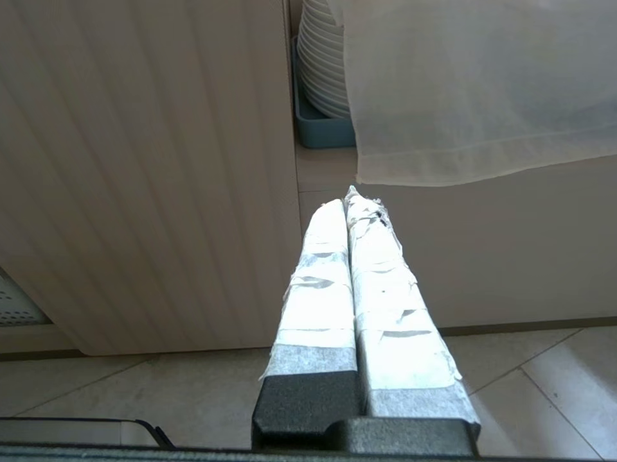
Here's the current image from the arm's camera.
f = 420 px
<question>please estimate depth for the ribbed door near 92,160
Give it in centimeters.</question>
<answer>Approximately 42.8 centimeters</answer>
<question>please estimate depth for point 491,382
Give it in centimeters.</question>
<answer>Approximately 70.3 centimeters</answer>
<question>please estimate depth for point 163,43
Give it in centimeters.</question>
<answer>Approximately 34.5 centimeters</answer>
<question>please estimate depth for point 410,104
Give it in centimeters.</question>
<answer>Approximately 45.3 centimeters</answer>
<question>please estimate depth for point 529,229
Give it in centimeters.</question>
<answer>Approximately 56.2 centimeters</answer>
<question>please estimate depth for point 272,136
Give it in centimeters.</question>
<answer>Approximately 41.4 centimeters</answer>
